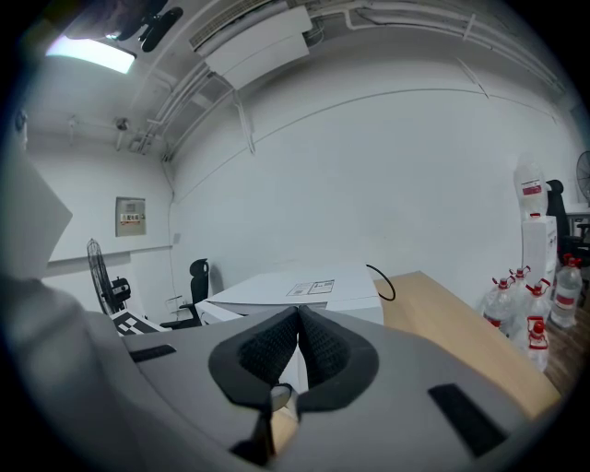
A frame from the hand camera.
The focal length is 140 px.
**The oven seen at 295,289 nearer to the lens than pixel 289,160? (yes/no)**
Yes

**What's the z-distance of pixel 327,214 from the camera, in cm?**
Looks like 104.5 centimeters.

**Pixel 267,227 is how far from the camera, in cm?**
Close to 124.4 centimeters.

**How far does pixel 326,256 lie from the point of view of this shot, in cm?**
Its depth is about 106.7 centimeters.

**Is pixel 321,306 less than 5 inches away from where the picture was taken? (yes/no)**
No

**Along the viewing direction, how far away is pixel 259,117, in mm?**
It's roughly 1225 millimeters from the lens.

